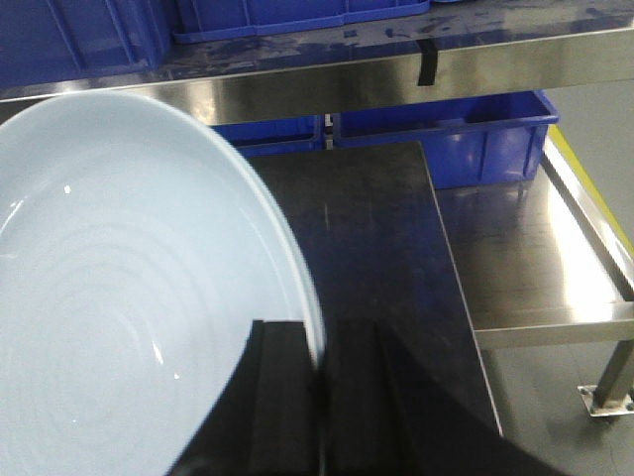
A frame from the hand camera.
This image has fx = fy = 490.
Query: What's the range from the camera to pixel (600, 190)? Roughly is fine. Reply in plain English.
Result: From the lens, pixel (600, 190) is about 152 cm away.
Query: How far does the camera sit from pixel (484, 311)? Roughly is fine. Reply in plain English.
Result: Pixel (484, 311) is at a depth of 88 cm.
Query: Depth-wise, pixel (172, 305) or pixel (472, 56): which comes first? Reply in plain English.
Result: For pixel (172, 305) versus pixel (472, 56), closer to the camera is pixel (172, 305).
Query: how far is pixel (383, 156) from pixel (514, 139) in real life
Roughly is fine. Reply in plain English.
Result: The direct distance between pixel (514, 139) and pixel (383, 156) works out to 63 cm.
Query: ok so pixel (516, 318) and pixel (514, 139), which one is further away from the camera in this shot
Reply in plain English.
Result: Of pixel (516, 318) and pixel (514, 139), the more distant from the viewpoint is pixel (514, 139).
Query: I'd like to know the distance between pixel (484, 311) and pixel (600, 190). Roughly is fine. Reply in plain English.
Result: A straight line from pixel (484, 311) to pixel (600, 190) would be 89 cm long.
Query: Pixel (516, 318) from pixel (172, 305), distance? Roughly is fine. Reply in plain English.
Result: Straight-line distance, pixel (516, 318) to pixel (172, 305): 81 cm.
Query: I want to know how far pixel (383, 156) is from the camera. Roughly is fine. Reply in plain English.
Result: The z-distance from the camera to pixel (383, 156) is 56 cm.
